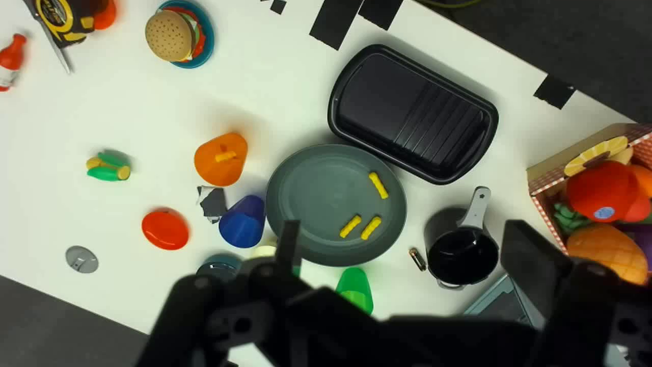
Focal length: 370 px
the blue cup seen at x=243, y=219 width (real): 9.1 centimetres
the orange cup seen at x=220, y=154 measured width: 7.5 centimetres
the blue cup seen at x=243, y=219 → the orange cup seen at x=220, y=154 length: 12.8 centimetres
